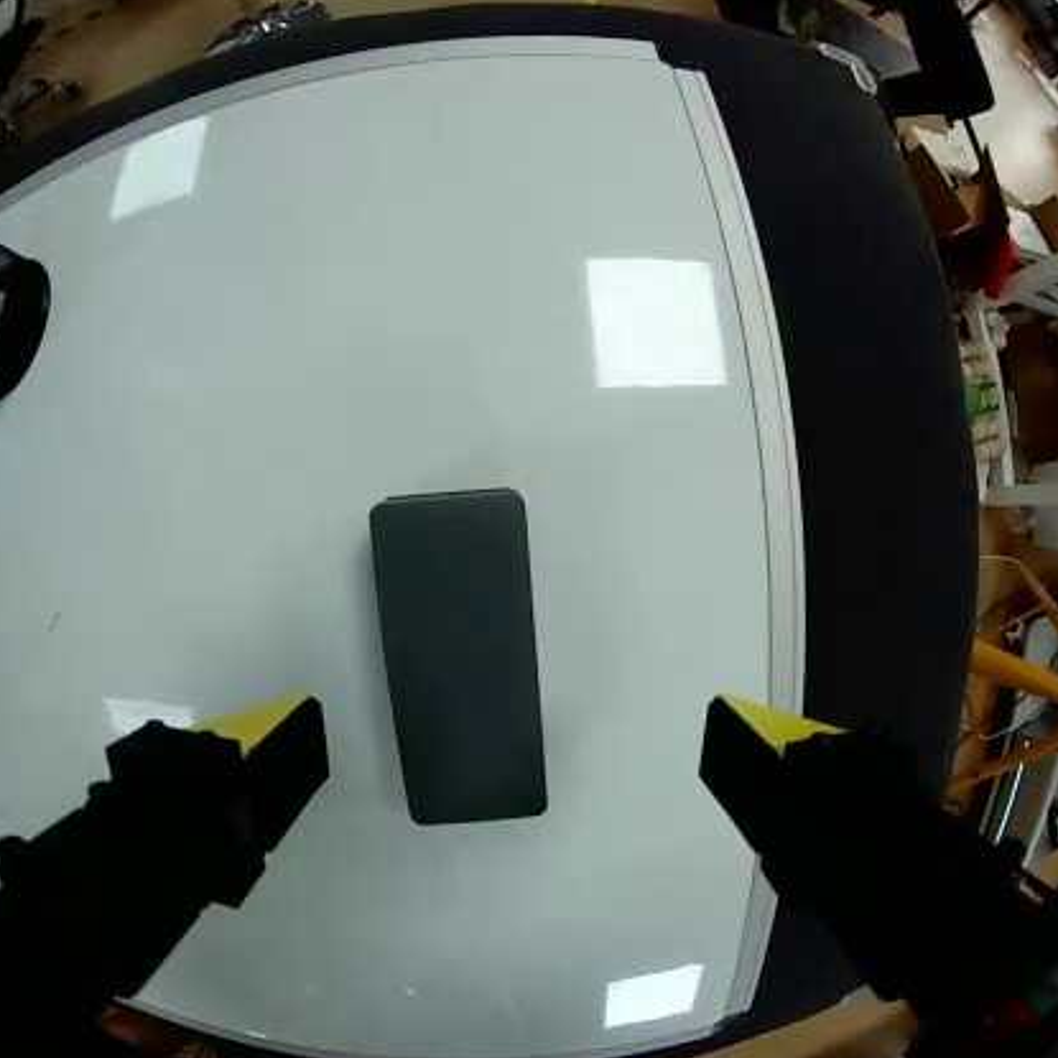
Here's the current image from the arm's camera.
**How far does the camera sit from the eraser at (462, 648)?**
15.8 centimeters

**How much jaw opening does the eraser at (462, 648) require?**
4.6 centimeters

